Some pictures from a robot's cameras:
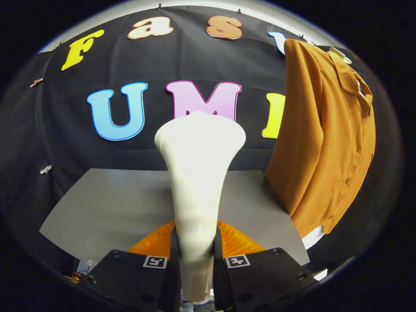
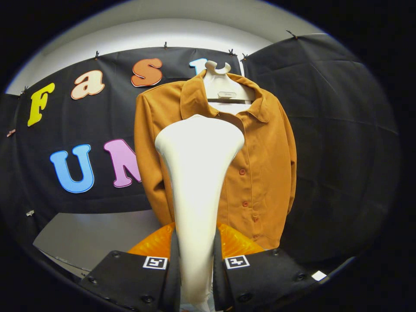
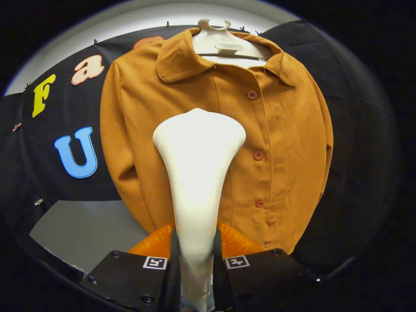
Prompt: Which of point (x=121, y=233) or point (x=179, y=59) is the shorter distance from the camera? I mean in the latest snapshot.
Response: point (x=179, y=59)

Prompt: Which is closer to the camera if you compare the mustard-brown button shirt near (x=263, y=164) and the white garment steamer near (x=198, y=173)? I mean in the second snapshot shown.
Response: the white garment steamer

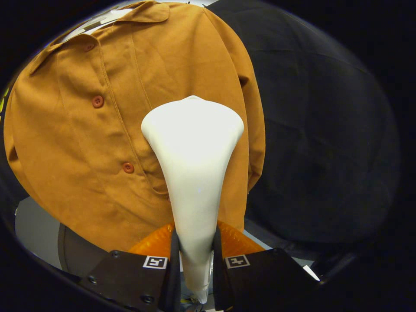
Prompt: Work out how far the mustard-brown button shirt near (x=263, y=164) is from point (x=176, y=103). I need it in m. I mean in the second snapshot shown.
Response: 0.262m

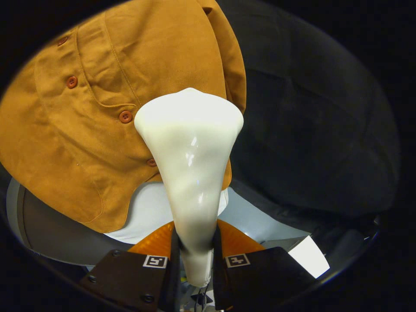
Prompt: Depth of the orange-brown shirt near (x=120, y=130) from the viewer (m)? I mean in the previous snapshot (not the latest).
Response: 0.125m

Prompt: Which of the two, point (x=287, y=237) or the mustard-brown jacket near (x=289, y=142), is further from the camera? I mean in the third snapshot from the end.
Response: point (x=287, y=237)

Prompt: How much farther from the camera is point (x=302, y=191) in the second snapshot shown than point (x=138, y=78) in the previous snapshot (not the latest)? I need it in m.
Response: 0.568m

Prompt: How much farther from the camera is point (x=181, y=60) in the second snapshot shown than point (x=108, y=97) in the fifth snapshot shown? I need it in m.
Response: 0.688m

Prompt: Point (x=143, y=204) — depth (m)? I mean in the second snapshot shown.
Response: 0.770m

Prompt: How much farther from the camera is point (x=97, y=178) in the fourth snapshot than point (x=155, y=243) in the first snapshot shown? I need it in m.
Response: 0.048m

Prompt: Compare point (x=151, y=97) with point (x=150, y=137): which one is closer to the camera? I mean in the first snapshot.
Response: point (x=151, y=97)

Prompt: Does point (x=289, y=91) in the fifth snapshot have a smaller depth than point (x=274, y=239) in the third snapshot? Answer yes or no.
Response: no

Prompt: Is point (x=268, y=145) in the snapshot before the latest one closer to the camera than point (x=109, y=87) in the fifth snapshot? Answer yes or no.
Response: no

